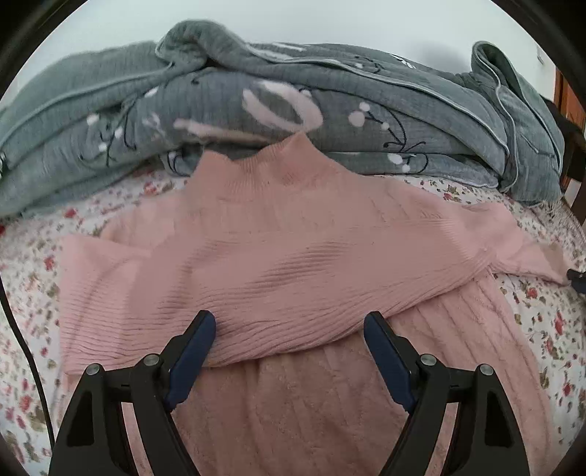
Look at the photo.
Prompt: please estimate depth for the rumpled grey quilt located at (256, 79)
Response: Roughly 222 mm

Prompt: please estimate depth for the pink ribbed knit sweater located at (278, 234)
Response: Roughly 174 mm

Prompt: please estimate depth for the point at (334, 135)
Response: Roughly 253 mm

